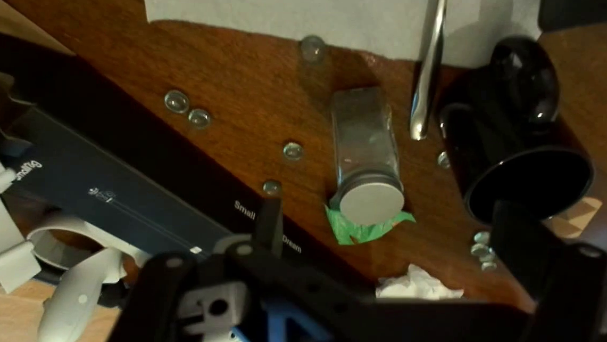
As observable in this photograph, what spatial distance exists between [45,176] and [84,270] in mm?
137

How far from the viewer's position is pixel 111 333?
0.277ft

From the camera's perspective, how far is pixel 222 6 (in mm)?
265

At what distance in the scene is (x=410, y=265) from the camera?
0.489 m

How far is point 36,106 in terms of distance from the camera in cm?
25.0

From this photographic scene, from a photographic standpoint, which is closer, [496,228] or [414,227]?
[496,228]

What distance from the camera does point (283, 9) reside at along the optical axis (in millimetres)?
265

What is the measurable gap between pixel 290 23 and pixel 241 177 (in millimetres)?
162

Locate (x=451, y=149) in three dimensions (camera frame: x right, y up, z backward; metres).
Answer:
(0.112, 0.016, -0.292)

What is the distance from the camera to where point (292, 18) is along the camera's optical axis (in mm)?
269

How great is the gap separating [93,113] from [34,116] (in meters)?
0.036

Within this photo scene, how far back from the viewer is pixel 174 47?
28.6cm

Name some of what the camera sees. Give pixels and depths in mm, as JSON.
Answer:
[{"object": "mug", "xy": [475, 148], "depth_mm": 263}]

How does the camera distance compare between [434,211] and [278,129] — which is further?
[434,211]

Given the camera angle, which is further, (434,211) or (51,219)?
(434,211)

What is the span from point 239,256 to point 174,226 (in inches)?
9.16

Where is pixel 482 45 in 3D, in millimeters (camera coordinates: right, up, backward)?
(129, 91, -280)

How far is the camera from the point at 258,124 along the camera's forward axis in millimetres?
335
